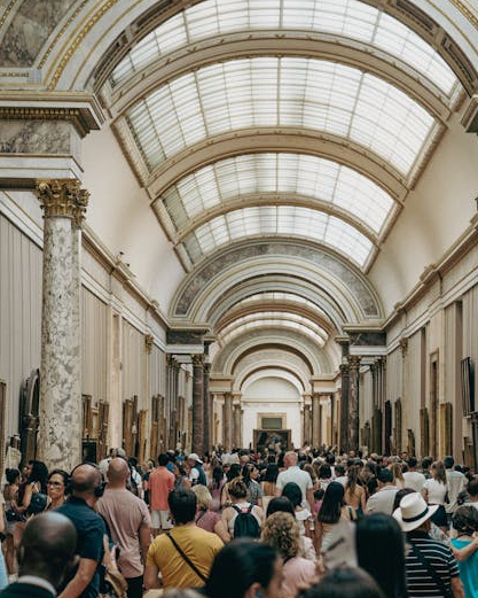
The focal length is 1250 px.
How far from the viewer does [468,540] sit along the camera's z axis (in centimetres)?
902

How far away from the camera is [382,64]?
1079 inches

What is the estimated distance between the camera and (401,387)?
42884mm

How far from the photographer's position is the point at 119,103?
25.5 m

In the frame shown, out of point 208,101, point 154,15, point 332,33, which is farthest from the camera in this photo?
point 208,101

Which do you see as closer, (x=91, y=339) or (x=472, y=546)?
(x=472, y=546)

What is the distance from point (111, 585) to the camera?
31.2ft

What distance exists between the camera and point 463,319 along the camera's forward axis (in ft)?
99.6

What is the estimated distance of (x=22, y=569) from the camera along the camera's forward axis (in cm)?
447

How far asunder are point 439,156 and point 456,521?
20.8 metres

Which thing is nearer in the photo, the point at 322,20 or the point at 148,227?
the point at 322,20

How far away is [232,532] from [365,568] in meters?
6.42

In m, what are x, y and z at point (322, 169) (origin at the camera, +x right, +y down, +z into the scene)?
(2.70, -4.16, 40.45)

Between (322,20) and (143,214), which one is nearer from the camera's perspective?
(322,20)

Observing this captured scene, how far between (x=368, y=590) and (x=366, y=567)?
1.15 meters

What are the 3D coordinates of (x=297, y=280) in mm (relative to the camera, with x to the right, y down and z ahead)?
(2480, -775, 53074)

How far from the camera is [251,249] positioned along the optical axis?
48.3 meters

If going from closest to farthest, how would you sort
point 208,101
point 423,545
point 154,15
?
point 423,545, point 154,15, point 208,101

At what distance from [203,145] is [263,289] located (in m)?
20.1

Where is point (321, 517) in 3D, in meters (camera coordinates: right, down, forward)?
(0.77, 2.02, 11.53)

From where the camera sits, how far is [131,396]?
37677 mm

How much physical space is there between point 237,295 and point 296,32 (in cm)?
2680

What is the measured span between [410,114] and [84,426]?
10.8 metres
